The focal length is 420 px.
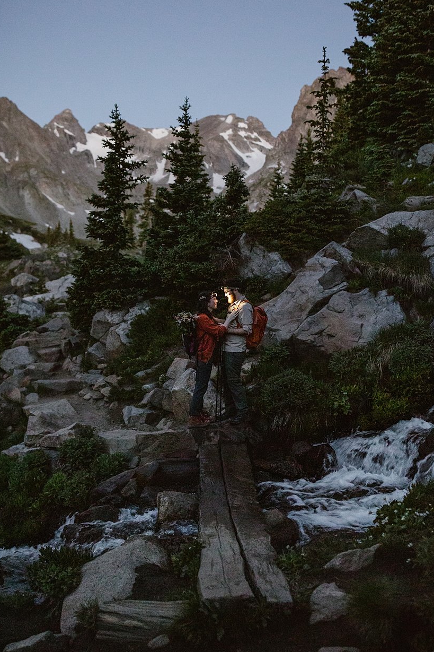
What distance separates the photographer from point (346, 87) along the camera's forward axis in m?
24.8

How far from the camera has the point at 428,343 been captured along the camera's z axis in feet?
33.0

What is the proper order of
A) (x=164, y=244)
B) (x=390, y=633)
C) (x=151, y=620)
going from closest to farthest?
(x=390, y=633), (x=151, y=620), (x=164, y=244)

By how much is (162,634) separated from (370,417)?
6.41 metres

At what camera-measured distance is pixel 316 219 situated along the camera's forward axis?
50.9 feet

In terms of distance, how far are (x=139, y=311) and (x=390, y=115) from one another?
54.8 feet

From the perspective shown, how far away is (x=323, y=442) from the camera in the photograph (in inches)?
371

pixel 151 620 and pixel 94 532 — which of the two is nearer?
pixel 151 620

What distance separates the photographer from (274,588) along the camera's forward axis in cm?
494

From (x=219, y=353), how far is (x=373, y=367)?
3.68 m

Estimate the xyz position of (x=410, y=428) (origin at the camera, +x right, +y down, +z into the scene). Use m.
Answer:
(4.07, 2.13, 8.86)

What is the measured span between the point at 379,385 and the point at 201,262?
848cm

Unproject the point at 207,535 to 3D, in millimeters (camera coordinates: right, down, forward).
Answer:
(-131, 3038, 6274)

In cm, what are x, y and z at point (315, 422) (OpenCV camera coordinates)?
(222, 215, 956)

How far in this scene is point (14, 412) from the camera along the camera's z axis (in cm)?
1398

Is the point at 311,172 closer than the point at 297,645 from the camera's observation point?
No

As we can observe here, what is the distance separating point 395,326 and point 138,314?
9856 millimetres

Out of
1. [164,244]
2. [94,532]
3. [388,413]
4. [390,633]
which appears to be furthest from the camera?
[164,244]

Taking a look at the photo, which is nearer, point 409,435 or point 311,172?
point 409,435

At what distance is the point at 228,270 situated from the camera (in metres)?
16.0

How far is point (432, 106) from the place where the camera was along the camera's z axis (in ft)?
63.7

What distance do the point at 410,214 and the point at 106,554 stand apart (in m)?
13.2

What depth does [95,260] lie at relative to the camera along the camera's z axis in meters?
17.6
